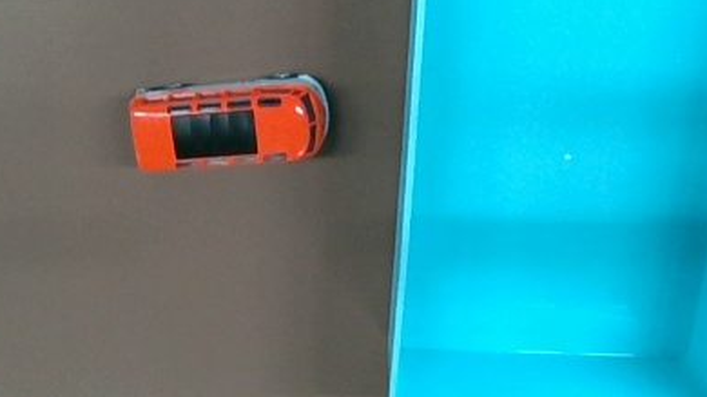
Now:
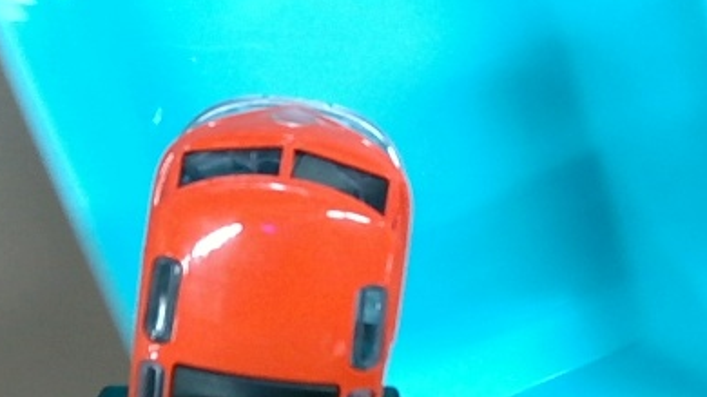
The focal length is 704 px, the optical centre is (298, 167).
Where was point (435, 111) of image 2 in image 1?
[618, 145]
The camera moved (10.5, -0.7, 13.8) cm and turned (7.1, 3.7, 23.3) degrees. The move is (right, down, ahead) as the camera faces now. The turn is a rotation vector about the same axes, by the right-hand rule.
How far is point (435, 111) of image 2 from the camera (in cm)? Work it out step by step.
Match in image 1: (618, 145)
Lens distortion: small
Without the rotation = (618, 145) rotated by (-7.1, -3.7, -23.3) degrees = (548, 117)
Parallax in x = 548 - 435 = 113 px
Pixels from centre = 548 - 298 = 250 px
Depth = (focal length * move right - pixels from centre * move ahead) / parallax = (704 * 10.5 - 250 * 13.8) / 113 = (7392 - 3450) / 113 = 3942 / 113 = 34.9 cm
